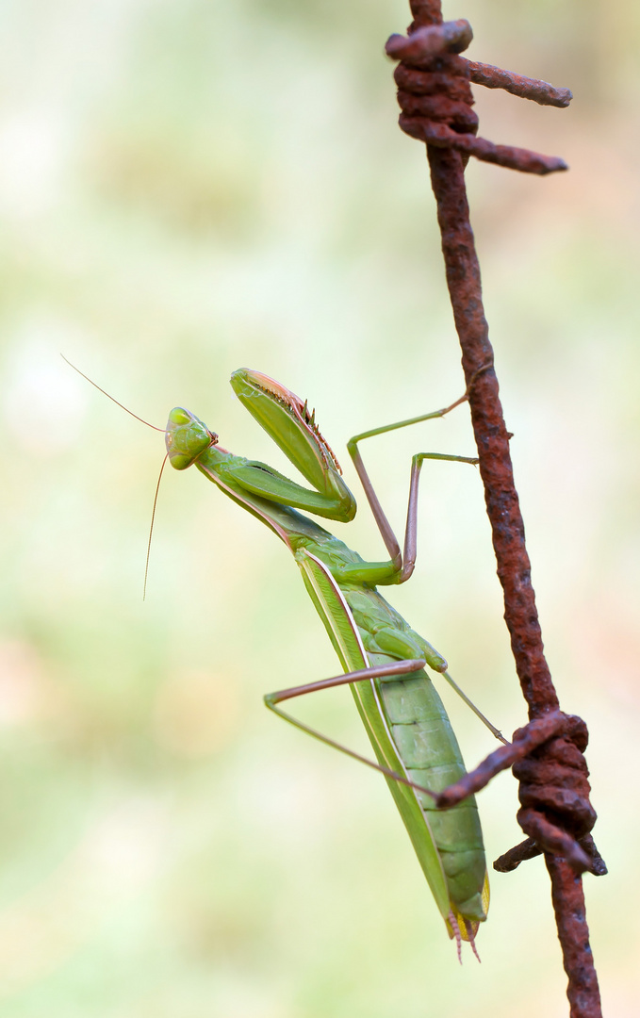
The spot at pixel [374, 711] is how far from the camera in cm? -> The depth is 12.3 cm.
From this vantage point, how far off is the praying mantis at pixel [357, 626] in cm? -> About 12.8 cm.
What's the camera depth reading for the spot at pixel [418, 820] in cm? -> 11.8 cm or so.
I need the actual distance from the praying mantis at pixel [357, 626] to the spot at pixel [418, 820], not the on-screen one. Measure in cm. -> Estimated: 2.1 cm.
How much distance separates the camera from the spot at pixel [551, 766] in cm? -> Close to 9.9 cm.
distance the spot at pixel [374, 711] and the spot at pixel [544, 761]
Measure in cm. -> My estimate is 2.7 cm.
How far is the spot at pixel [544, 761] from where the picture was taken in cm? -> About 9.9 cm from the camera.
